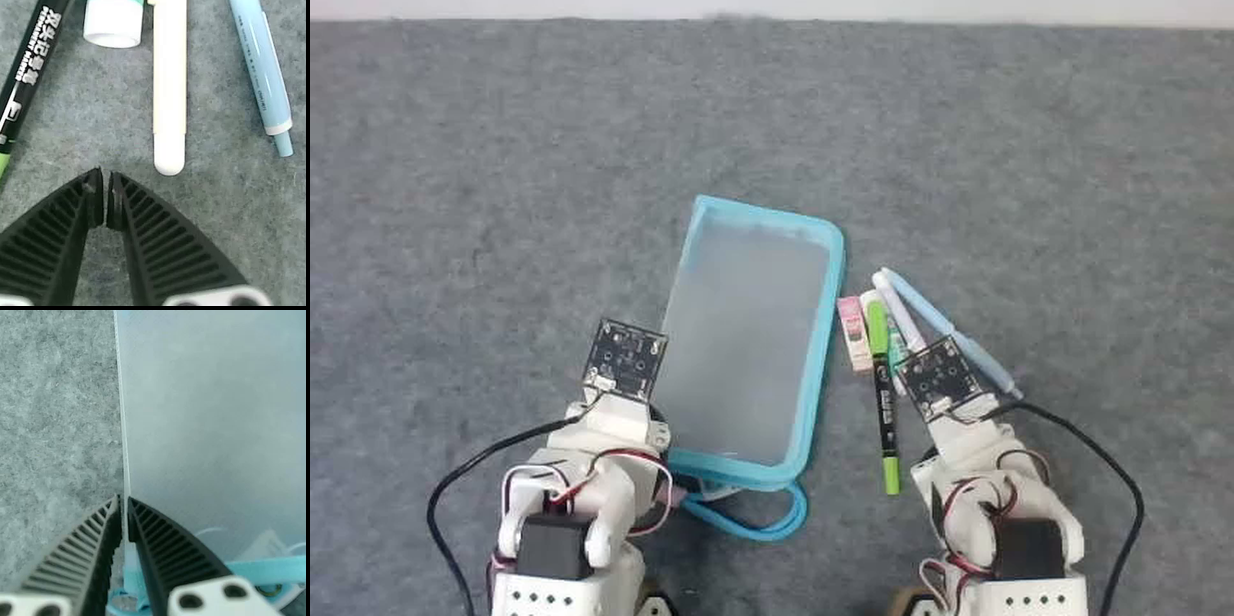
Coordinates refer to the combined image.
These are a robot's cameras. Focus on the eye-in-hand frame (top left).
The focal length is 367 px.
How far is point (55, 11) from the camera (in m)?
0.115
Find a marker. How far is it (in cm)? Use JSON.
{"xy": [29, 83], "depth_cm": 11.5}
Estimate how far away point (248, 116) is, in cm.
14.6
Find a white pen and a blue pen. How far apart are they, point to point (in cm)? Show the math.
White pen: at (170, 51), depth ≈ 12.9 cm
Blue pen: at (254, 42), depth ≈ 14.1 cm
Gap across the image ≈ 3.4 cm
Depth gap = 14.1 − 12.9 = 1.2 cm
Straight-line distance = √(gap across the image² + depth gap²) = √(3.4² + 1.2²) = 3.6 cm
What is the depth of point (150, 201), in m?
0.113
